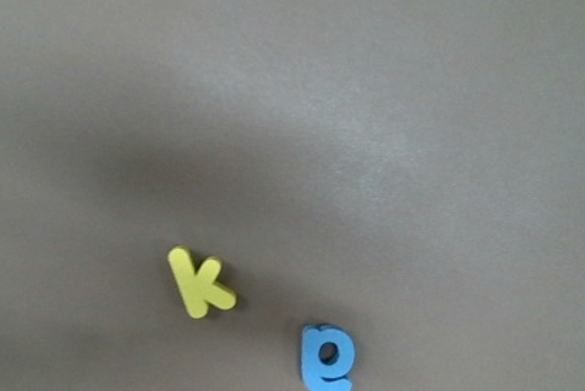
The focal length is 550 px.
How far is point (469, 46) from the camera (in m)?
0.236
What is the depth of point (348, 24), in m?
0.236
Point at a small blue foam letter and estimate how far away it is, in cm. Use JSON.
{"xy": [325, 380], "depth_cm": 25.7}
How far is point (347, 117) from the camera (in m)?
0.242
